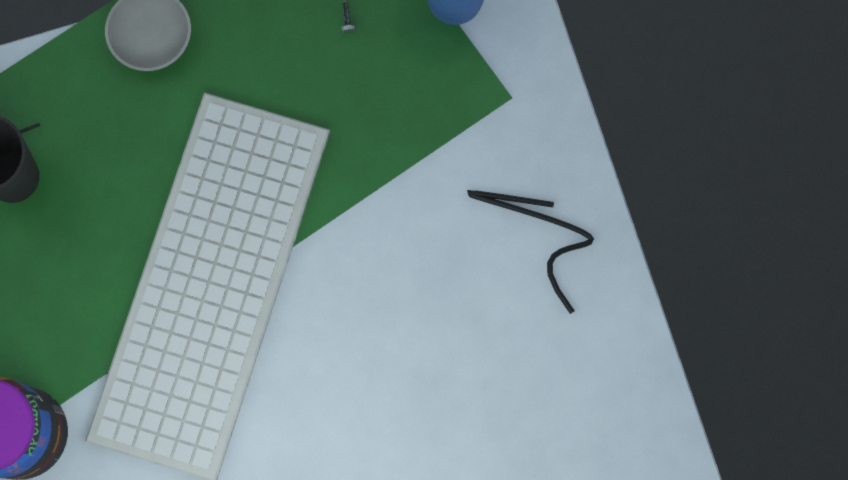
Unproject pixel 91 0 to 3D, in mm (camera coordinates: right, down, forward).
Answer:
(-530, -382, 2424)

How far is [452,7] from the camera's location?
1454 millimetres

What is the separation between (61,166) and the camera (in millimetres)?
1499

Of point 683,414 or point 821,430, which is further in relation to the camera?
point 821,430

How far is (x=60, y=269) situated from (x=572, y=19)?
1.18 metres

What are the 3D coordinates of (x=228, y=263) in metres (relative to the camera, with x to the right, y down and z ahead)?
(-0.188, 0.023, 1.466)

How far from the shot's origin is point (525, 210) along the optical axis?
1491 millimetres

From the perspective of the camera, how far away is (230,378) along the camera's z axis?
4.743 ft

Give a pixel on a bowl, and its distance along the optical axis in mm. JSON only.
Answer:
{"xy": [147, 32], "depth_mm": 1521}

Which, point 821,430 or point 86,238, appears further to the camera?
point 821,430

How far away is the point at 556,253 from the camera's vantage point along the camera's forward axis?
1483 millimetres

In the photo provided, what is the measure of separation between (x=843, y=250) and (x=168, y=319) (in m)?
1.27

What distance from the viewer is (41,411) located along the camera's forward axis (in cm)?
135.2

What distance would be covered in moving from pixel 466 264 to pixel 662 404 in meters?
0.23

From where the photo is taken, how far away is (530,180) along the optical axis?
1503 millimetres

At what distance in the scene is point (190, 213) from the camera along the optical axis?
4.847ft

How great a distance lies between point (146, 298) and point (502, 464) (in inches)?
14.81
